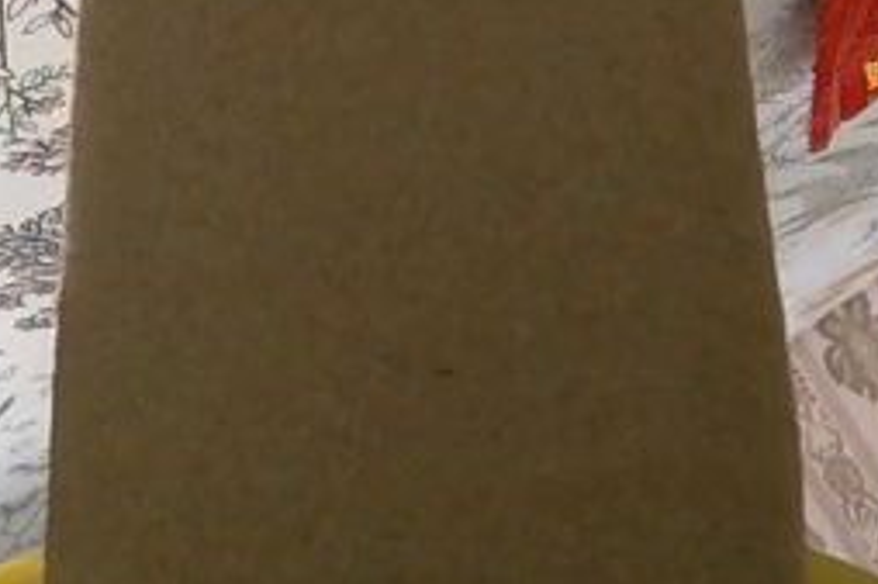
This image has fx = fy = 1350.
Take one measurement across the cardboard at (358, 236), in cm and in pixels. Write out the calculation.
Physical size ≈ 3.9 cm
Edge pixels: (70, 236), (769, 236)
Size in pixels = 769 - 70 = 699 px
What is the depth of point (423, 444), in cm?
7.1
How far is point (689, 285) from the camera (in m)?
0.071
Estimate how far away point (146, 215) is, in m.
0.078
